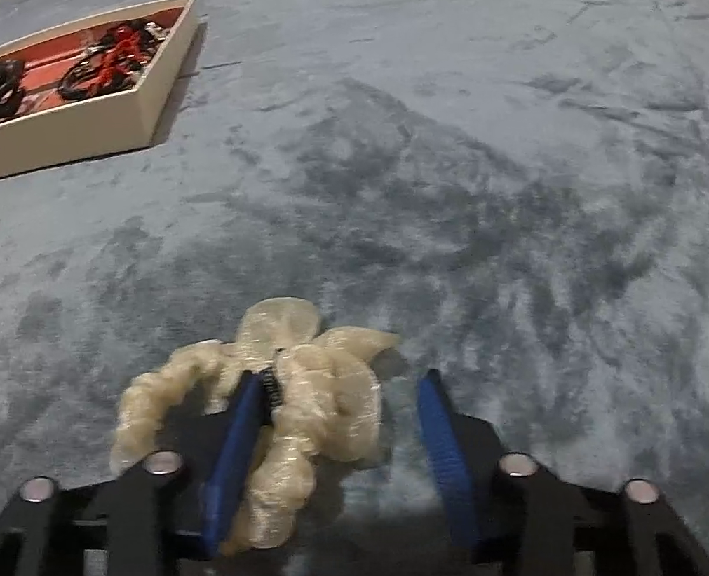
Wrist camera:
Q: I want the one farther from the camera, the spot at <588, 235> or the spot at <65, 517>. Use a full sentence.
A: From the camera's viewpoint, the farther of the spot at <588, 235> and the spot at <65, 517> is the spot at <588, 235>.
Q: depth from camera for the spot at <332, 214>
A rough figure will do. Use a full sentence.
A: The distance from the camera to the spot at <332, 214> is 17 cm.
Q: Guess how far the spot at <36, 98> is from the lens. A rough figure will do. Use a full sentence.
A: The camera's distance to the spot at <36, 98> comes out to 25 cm.
Q: Could you estimate how far the spot at <175, 359> is from the camera? A rough figure will do. Use a full sentence.
A: From the lens, the spot at <175, 359> is about 12 cm away.
Q: Determine the additional camera distance of the spot at <178, 57> over the spot at <282, 242>. A rough figure will do. Use a full sentence.
A: The depth gap between the spot at <282, 242> and the farther spot at <178, 57> is 9 cm.
Q: The spot at <588, 235> is how far from the spot at <178, 57>? A rough figure will do. Use a full sentence.
A: The distance from the spot at <178, 57> to the spot at <588, 235> is 28 cm.
